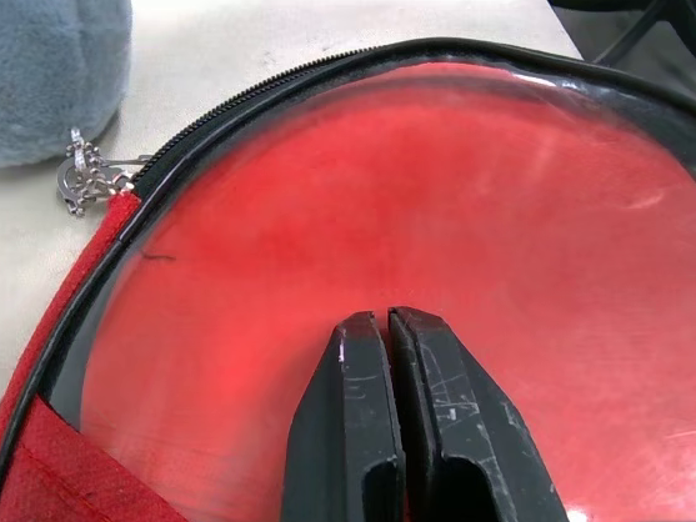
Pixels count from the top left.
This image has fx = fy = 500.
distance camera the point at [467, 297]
11.1 cm

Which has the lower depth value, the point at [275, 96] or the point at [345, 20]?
The point at [275, 96]

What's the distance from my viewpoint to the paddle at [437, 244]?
11.7 cm

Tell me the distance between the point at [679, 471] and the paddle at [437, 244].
6.6 cm

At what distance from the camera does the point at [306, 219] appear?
11.9 cm

